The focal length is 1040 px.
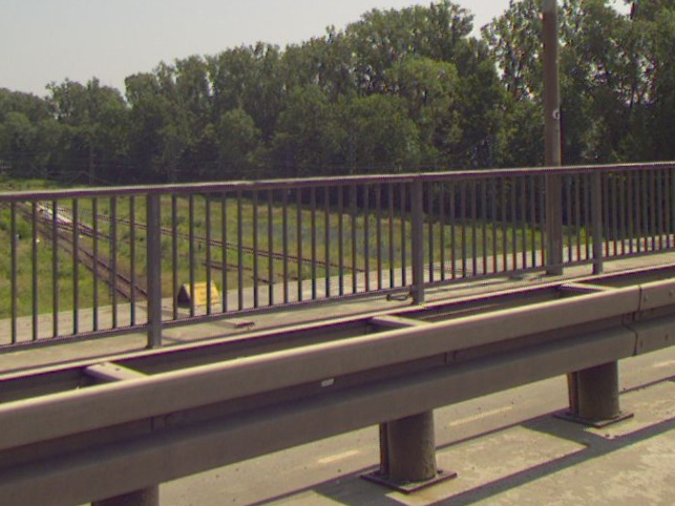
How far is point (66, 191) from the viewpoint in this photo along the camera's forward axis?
602 centimetres

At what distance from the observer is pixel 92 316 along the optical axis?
56436 millimetres

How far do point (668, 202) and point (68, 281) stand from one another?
6444 centimetres

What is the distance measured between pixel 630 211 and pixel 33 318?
165ft

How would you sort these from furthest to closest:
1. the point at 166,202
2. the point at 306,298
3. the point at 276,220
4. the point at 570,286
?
the point at 306,298
the point at 570,286
the point at 276,220
the point at 166,202

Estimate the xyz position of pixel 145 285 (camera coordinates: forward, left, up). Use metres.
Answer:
(76.45, 14.16, -2.24)

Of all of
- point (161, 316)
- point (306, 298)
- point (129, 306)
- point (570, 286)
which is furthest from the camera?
point (306, 298)

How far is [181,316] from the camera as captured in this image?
6290 cm

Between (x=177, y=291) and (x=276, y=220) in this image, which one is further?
(x=177, y=291)

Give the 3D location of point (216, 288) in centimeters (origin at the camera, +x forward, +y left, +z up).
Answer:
(6910, 805, -217)

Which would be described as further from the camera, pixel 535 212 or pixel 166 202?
pixel 535 212

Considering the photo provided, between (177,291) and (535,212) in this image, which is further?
(177,291)

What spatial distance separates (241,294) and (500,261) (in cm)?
6101

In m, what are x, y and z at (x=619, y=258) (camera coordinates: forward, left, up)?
(10.94, -2.83, -0.04)

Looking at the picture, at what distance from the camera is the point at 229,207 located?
690 cm

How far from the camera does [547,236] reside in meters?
9.42

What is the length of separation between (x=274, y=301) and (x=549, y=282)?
5801 cm

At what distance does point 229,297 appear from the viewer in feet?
227

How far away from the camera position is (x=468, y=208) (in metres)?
8.67

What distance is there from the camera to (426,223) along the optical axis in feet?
27.2

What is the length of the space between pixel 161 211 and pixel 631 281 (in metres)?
4.62

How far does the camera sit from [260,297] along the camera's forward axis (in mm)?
69064

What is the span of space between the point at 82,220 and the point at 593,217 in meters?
5.41
